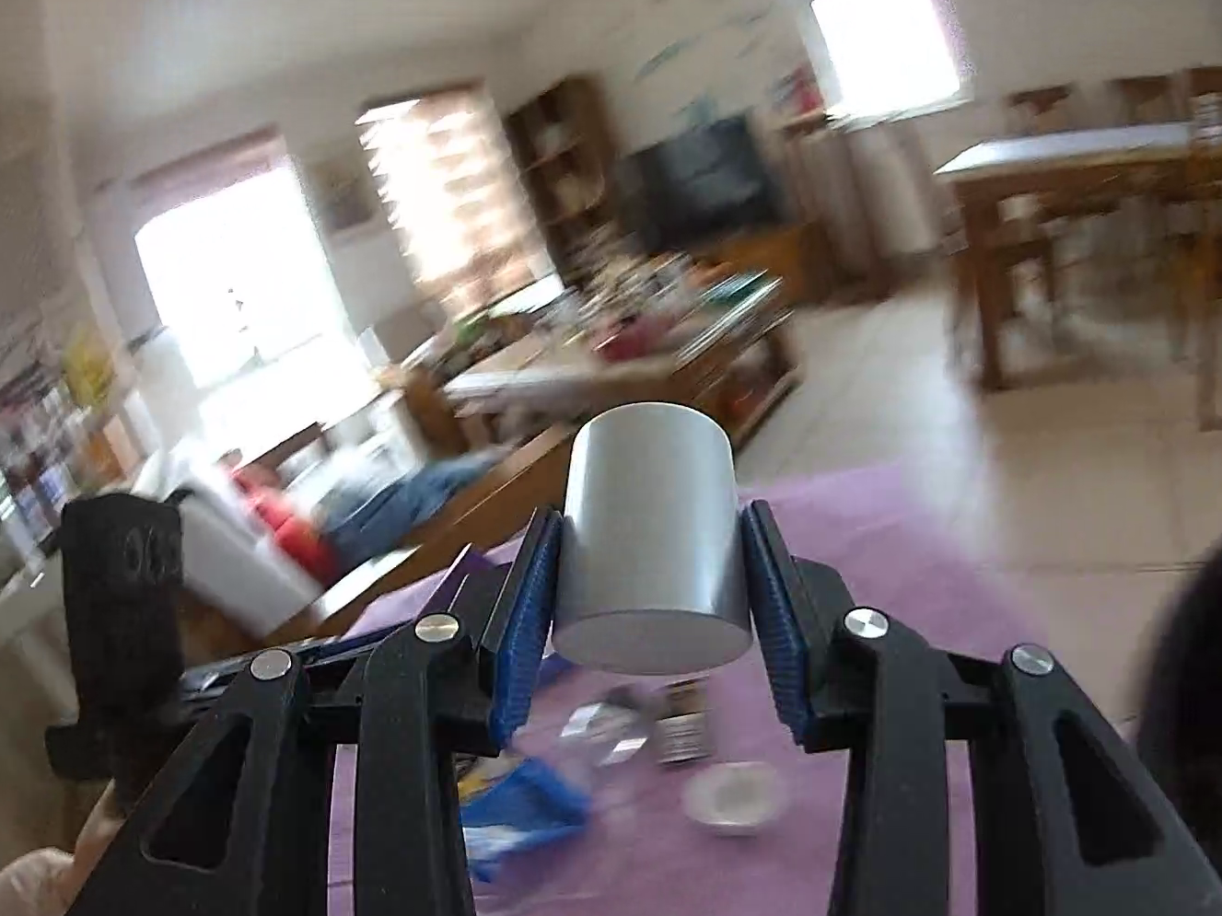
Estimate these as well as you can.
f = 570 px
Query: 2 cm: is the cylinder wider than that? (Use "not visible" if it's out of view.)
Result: yes
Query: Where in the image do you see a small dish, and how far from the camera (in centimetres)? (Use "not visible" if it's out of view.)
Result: (734,796), 22.2 cm
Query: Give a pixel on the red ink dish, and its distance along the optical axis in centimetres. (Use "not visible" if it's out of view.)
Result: not visible
